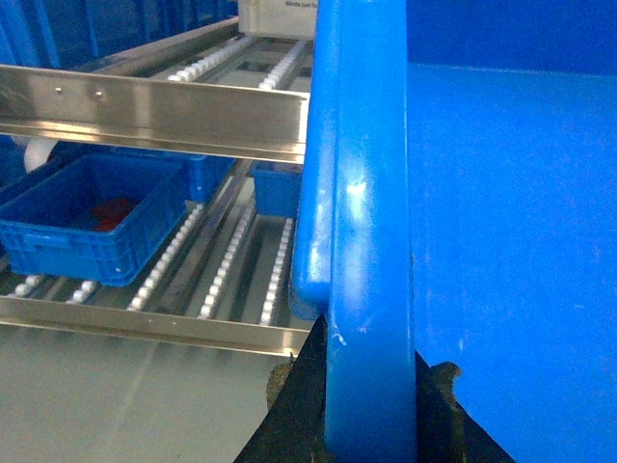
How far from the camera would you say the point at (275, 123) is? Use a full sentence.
In camera coordinates, the point at (275, 123) has a depth of 540 millimeters.

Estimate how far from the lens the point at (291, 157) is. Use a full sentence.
Relative to the camera, the point at (291, 157) sits at a depth of 553 millimeters.

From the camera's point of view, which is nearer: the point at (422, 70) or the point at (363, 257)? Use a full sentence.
When the point at (422, 70) and the point at (363, 257) are compared by distance to the camera, the closer is the point at (363, 257).

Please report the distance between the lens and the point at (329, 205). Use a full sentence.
The range from the camera to the point at (329, 205) is 77 millimeters.

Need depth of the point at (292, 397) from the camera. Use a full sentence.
The estimated depth of the point at (292, 397) from the camera is 66 millimeters.

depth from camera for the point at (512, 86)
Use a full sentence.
Looking through the camera, the point at (512, 86) is about 270 millimeters away.

